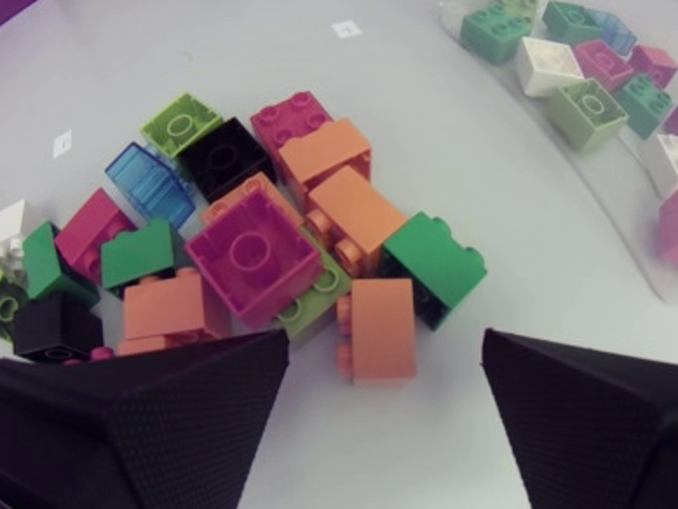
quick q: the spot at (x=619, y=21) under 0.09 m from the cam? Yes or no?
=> No
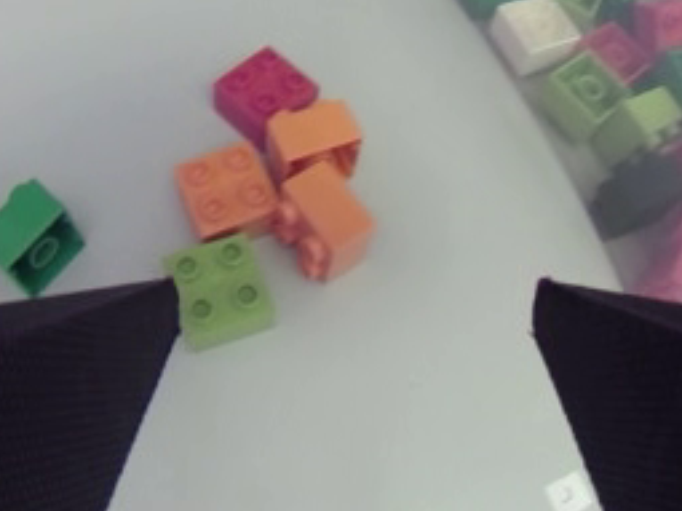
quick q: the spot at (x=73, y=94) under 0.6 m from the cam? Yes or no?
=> Yes
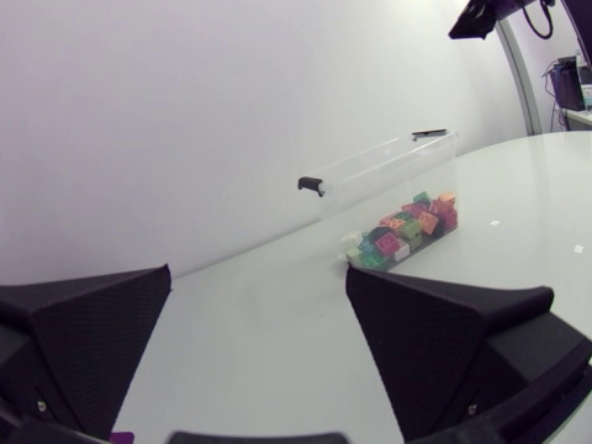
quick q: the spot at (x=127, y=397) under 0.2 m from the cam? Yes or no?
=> No
